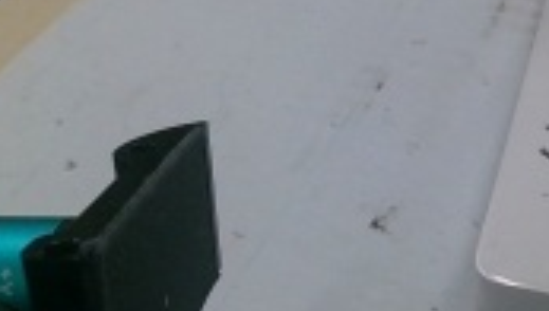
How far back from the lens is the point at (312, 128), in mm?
314 millimetres
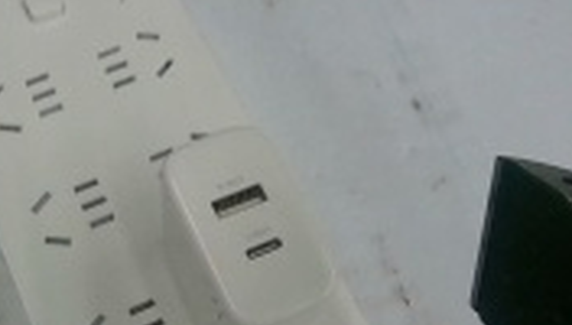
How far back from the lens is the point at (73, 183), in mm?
207 millimetres
